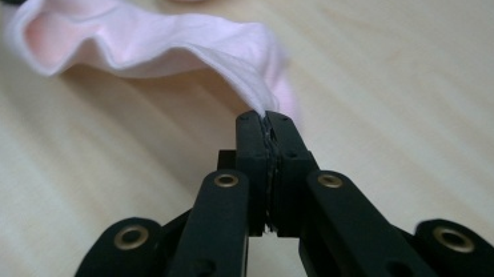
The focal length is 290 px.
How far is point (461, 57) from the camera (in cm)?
22.0
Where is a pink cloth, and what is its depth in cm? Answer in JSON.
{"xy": [75, 27], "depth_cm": 14.4}
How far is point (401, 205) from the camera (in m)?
0.164
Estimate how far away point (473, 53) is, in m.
0.224
